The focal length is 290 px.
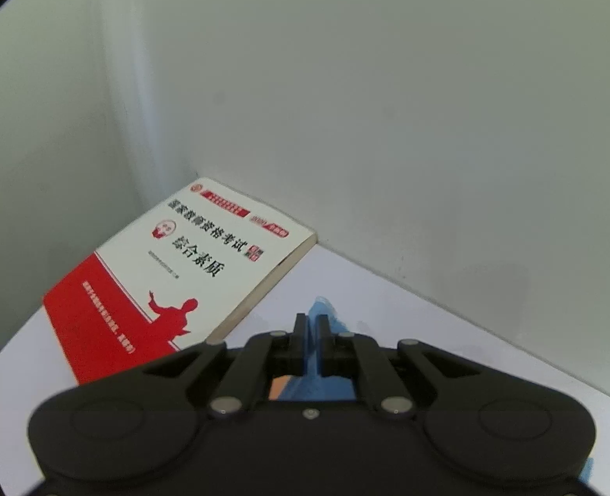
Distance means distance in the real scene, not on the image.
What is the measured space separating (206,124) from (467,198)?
1.001 ft

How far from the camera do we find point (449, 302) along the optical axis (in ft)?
0.86

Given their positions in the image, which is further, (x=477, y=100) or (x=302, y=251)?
(x=302, y=251)

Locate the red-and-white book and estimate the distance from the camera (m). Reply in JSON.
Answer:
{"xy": [180, 276], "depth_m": 0.271}

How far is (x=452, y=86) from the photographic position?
162 millimetres

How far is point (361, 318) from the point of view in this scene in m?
0.27

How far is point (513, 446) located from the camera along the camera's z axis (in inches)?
1.38

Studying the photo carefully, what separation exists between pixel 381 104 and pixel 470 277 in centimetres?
17.2

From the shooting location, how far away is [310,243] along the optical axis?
316 millimetres

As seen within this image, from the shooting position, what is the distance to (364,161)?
0.24 m

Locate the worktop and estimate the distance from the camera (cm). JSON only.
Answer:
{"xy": [384, 300], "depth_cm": 28.0}

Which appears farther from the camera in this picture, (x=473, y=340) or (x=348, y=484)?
(x=473, y=340)

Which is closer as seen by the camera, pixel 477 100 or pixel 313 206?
pixel 477 100

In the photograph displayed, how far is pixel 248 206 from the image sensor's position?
34.7 centimetres

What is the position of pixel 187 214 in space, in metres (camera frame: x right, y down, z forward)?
(-0.147, -0.042, 0.338)

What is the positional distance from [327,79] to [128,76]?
1.278 ft

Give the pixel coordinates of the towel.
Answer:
(321, 307)

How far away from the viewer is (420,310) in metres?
0.27

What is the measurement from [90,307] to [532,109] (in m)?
0.42

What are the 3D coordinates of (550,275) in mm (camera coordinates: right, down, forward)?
(212, 21, 182)
